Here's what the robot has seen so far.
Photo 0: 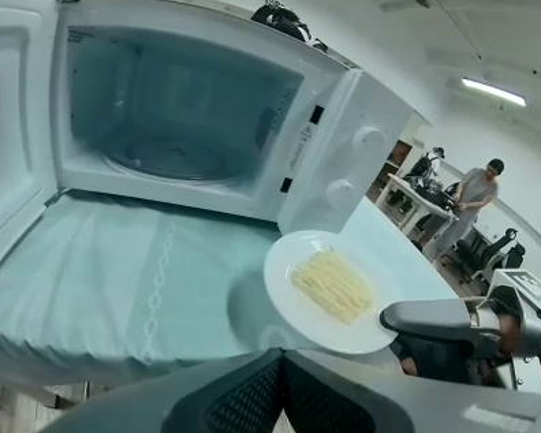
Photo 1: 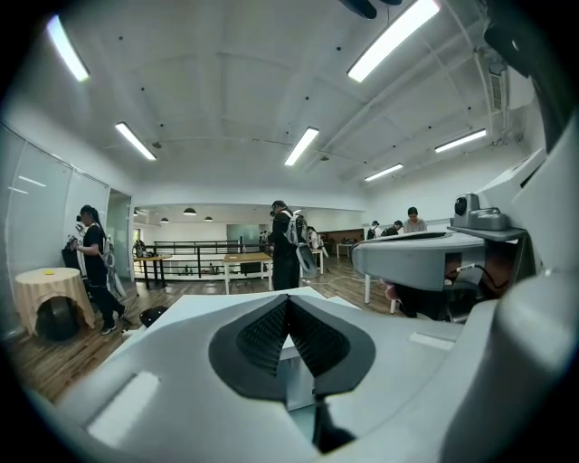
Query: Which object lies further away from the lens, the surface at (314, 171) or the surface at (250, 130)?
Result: surface at (314, 171)
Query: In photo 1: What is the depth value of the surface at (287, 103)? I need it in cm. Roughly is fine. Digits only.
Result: 203
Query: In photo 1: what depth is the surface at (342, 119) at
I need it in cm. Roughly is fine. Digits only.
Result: 231
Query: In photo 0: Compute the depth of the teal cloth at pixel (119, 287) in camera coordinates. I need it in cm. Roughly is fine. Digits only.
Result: 17
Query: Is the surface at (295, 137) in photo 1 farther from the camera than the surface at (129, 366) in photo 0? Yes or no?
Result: Yes
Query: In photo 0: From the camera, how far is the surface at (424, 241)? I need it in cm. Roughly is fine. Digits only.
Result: 218
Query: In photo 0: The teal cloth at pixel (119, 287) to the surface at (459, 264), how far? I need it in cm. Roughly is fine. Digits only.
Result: 419
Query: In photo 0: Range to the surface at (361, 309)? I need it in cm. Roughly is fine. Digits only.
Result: 18
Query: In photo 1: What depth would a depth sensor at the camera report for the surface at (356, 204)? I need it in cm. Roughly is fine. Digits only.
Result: 508
